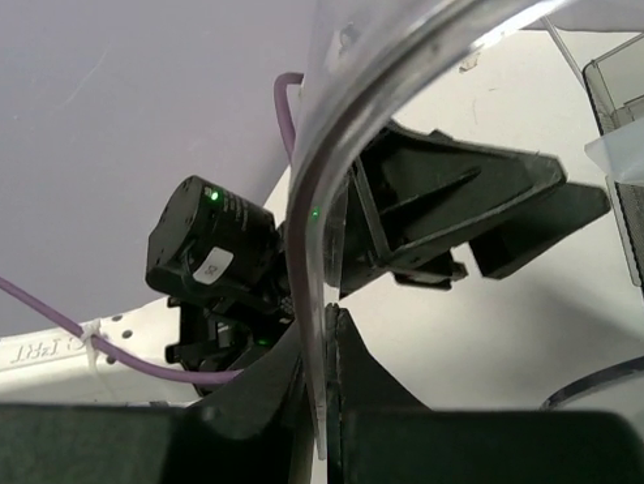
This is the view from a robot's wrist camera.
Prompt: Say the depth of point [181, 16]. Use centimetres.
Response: 75.6

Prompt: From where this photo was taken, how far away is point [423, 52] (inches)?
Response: 2.5

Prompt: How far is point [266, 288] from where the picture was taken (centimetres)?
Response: 29.9

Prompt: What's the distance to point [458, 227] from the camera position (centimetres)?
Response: 21.7

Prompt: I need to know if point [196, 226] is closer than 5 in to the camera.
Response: No.

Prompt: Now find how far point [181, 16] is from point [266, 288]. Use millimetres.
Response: 602

